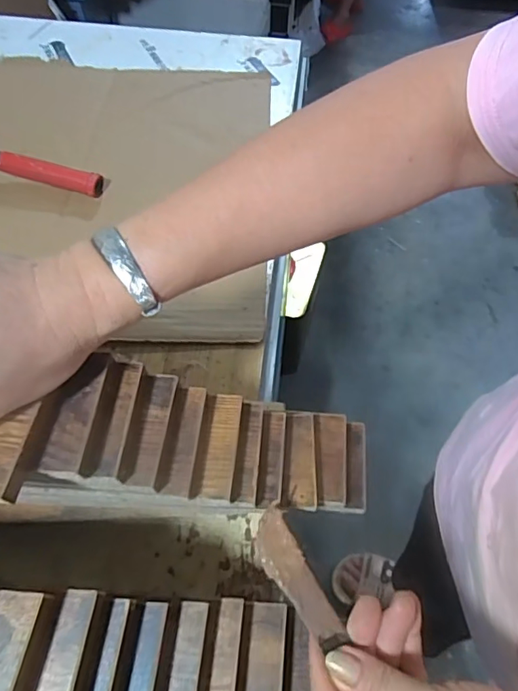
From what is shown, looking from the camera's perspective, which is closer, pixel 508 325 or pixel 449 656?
pixel 449 656

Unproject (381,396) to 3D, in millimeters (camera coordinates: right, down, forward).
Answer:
(336, 112, 1364)

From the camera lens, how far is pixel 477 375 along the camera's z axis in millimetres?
1354

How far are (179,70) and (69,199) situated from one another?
282 millimetres

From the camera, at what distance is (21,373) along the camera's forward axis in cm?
23.5

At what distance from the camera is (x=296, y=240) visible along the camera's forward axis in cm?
25.7

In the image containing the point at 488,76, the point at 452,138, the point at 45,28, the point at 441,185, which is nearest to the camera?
the point at 488,76

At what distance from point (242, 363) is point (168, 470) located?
0.17 meters

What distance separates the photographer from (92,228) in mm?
536

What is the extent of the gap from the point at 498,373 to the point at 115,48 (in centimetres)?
120.7

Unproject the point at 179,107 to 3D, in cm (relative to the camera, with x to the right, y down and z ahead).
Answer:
(-10.7, -32.6, 62.8)

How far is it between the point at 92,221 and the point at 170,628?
0.40 meters

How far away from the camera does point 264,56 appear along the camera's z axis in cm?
69.0

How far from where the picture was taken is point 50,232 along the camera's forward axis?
0.53 metres

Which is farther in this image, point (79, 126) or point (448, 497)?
point (79, 126)

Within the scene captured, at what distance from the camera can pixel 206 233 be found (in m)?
0.24

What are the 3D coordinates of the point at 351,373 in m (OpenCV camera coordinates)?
(0.263, 0.055, 1.400)

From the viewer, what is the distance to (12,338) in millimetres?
229

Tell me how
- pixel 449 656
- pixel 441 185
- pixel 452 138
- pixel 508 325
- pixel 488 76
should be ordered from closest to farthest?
pixel 488 76 → pixel 452 138 → pixel 441 185 → pixel 449 656 → pixel 508 325

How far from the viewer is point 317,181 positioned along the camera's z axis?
0.23 meters

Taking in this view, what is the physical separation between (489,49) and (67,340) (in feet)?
0.80

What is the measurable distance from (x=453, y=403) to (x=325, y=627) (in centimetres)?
114.6

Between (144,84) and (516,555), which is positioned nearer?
(516,555)
